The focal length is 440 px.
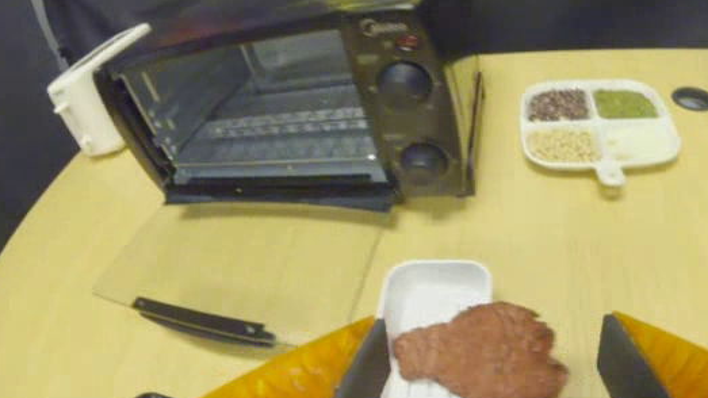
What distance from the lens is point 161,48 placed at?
33.9cm

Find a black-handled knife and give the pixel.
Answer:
[205, 320]

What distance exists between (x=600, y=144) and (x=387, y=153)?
7.87 inches

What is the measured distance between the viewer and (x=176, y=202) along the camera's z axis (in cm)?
46.0

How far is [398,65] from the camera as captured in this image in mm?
270

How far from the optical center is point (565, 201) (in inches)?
13.32

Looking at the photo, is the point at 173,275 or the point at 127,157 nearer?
the point at 173,275

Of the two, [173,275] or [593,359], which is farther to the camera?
[173,275]

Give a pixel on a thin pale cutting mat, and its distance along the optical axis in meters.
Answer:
(251, 270), 0.385 meters

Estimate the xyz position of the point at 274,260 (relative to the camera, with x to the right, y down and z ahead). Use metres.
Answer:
(-0.074, 0.063, 0.386)

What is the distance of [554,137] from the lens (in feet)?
1.25

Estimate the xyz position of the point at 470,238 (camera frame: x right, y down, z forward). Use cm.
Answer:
(9.2, 3.8, 34.2)

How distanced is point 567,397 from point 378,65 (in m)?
0.27

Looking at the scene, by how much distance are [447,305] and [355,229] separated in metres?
0.14

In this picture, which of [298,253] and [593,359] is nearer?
[593,359]

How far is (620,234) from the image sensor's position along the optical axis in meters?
0.29

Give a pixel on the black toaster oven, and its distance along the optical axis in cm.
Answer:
(294, 92), 53.0 cm

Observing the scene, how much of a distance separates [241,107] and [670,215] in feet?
1.60

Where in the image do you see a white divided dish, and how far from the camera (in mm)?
(600,127), 368 mm

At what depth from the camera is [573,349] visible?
239mm

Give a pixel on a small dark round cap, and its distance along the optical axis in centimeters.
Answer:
(695, 100), 37.8 centimeters

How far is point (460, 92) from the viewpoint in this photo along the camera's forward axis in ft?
1.06
